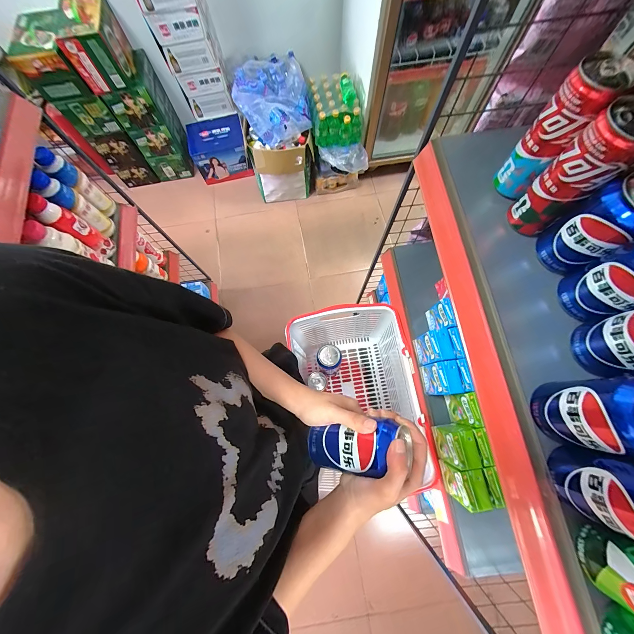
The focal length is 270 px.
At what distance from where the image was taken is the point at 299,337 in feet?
2.560

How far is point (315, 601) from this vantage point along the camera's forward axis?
1.142 m

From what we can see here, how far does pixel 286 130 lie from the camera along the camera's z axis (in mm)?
1292

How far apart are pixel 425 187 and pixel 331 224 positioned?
46.65 inches

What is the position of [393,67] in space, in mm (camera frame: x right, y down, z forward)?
(352, -1147, 1226)

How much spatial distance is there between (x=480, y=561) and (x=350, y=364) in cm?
53.4

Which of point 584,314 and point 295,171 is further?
point 295,171

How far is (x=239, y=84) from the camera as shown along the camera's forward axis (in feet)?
4.135

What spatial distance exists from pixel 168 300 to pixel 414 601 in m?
1.467

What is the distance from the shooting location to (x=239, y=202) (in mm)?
1655

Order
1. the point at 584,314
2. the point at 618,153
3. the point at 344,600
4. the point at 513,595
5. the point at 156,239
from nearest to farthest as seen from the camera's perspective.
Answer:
the point at 618,153, the point at 584,314, the point at 513,595, the point at 156,239, the point at 344,600

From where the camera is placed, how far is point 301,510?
1.059 feet

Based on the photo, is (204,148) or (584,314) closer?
(584,314)

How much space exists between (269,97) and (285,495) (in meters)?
1.549

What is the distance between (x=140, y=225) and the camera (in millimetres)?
885

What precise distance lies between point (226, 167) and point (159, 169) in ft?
1.345

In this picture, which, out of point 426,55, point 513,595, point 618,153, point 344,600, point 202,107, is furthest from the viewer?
point 202,107

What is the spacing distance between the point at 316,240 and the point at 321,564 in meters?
1.484

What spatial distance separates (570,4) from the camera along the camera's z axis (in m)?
0.306

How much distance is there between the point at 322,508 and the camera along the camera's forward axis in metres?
0.309

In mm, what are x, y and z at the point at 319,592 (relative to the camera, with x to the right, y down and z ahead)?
(11, 1199, 1158)

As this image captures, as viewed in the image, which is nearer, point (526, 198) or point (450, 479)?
point (526, 198)

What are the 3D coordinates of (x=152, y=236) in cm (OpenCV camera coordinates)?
(-58.9, -28.6, 95.1)
